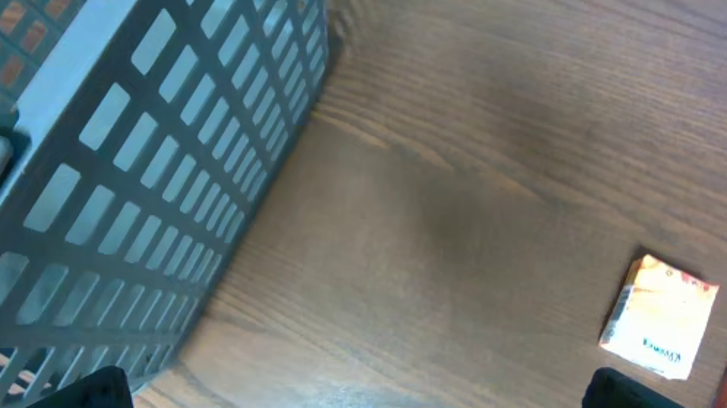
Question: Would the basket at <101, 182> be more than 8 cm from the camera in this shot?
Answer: yes

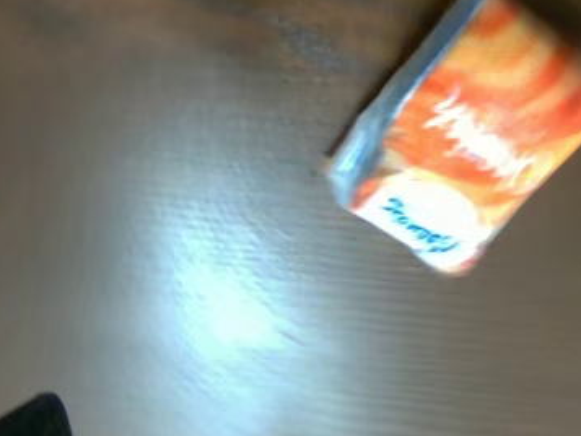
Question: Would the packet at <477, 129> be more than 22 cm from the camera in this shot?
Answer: no

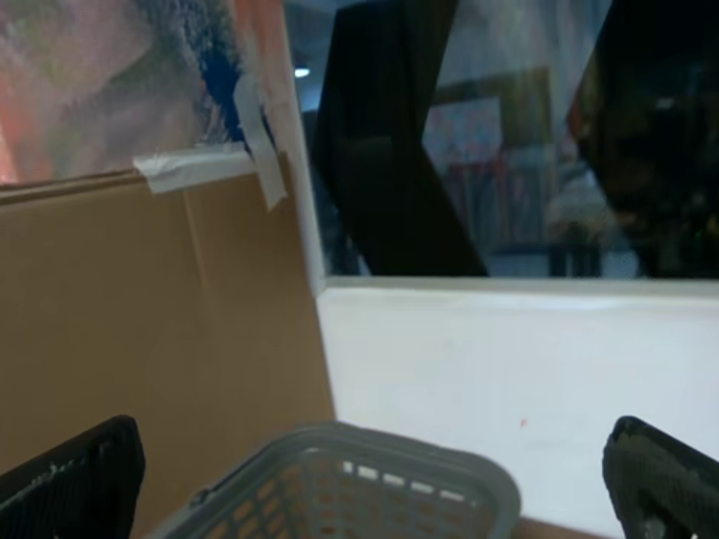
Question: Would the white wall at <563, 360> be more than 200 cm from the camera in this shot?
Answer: no

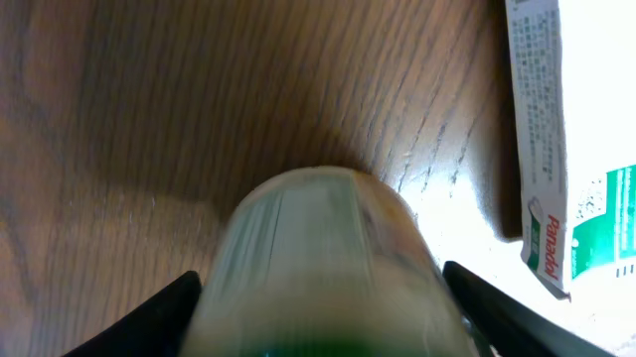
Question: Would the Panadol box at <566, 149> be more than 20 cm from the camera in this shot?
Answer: no

